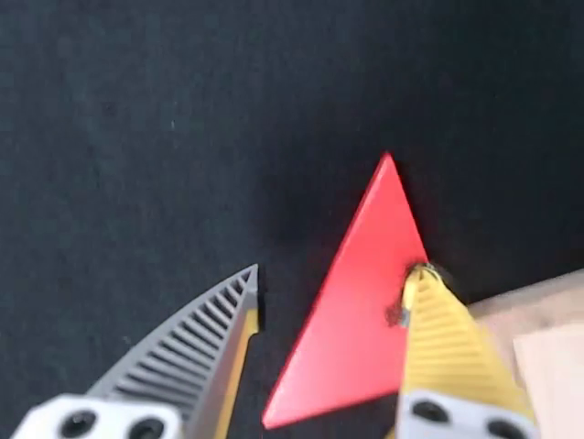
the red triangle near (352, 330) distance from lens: 0.12 m
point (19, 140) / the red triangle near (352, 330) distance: 0.11 m
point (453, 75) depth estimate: 0.11 m
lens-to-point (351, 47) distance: 0.11 m
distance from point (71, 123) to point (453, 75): 0.11 m
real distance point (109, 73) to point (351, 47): 0.07 m
